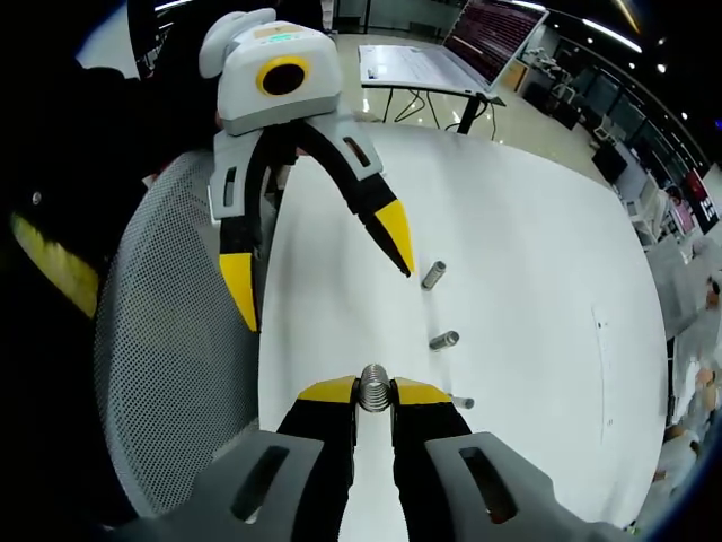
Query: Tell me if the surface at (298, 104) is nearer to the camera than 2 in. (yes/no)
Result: no
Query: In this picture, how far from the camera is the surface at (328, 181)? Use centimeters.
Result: The camera is 37.2 cm from the surface at (328, 181).
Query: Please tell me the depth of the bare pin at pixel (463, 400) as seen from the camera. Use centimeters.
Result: I'd estimate 20.0 cm.
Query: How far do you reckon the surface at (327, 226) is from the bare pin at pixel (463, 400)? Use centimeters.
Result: Around 27.9 cm.
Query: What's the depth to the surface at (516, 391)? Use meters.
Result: Roughly 0.250 m.
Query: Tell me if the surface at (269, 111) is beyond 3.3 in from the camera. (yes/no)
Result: yes
